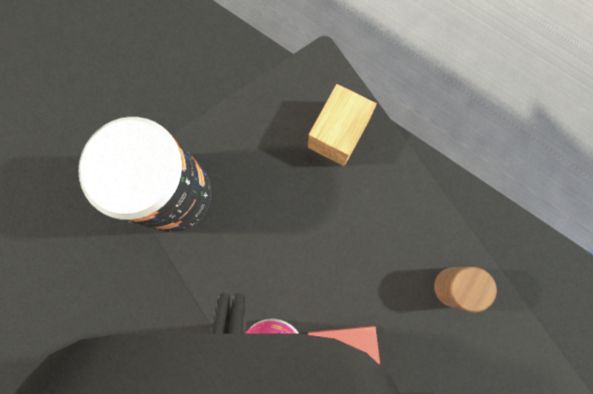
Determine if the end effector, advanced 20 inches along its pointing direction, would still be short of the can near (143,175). nope
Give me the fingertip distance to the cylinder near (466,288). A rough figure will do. approx. 11 inches
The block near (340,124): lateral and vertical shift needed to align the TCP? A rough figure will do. 3 inches right, then 1 inch up
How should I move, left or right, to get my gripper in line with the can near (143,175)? left
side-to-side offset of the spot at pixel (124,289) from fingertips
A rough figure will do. 5 inches left
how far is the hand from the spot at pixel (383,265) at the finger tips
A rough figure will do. approx. 11 inches
